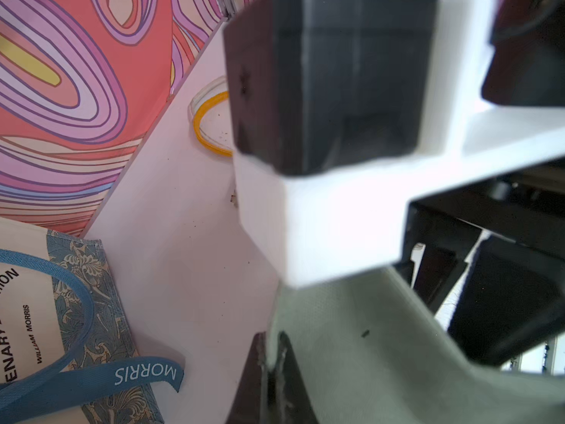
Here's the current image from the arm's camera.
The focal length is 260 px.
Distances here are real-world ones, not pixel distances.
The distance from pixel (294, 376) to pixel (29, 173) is 23.5 in.
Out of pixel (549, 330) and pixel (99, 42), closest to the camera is pixel (549, 330).
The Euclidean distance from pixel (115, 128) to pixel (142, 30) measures 8.2 in.
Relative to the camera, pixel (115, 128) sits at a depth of 21.4 in.
